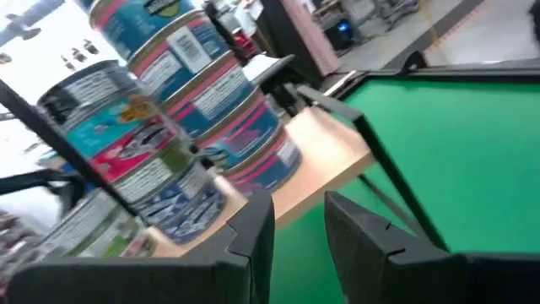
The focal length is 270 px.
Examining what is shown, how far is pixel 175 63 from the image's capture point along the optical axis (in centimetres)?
21.8

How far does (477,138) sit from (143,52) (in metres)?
0.412

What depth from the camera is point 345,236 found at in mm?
80

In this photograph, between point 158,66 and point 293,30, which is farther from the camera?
point 293,30

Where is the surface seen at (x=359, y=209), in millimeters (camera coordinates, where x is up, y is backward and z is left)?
(-17, -86, -27)

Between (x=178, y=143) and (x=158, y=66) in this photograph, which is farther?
(x=178, y=143)

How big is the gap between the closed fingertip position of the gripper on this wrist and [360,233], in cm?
4.1

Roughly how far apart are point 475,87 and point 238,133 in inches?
17.17

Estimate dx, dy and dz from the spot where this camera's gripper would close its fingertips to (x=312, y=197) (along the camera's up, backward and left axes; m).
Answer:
(-0.018, -0.119, -0.021)

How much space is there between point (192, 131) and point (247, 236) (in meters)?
0.196

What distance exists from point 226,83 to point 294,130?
0.492 feet

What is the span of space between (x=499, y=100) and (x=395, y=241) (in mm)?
456

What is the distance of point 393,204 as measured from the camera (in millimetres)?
372

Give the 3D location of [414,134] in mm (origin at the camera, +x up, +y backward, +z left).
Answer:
(32, -462, -237)

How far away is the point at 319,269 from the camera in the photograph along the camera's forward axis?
0.359 meters

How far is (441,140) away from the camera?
0.409 m

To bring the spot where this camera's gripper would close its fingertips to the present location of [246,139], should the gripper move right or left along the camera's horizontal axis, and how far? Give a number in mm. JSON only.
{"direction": "left", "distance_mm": 35}

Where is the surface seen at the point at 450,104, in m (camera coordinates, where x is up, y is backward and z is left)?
(0.085, -0.466, -0.301)

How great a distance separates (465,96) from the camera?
456mm

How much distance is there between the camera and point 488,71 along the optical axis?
0.444 m

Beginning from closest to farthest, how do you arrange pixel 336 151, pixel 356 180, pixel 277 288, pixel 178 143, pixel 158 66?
pixel 158 66 < pixel 336 151 < pixel 178 143 < pixel 277 288 < pixel 356 180

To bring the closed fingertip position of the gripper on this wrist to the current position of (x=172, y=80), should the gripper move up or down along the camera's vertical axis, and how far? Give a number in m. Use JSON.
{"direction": "up", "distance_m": 0.078}

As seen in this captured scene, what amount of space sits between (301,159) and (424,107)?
1.134 feet

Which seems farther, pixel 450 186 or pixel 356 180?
pixel 356 180

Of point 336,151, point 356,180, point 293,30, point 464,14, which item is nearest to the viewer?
point 336,151

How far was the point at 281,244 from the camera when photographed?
1.485 feet

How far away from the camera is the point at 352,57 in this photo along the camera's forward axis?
4.545 metres
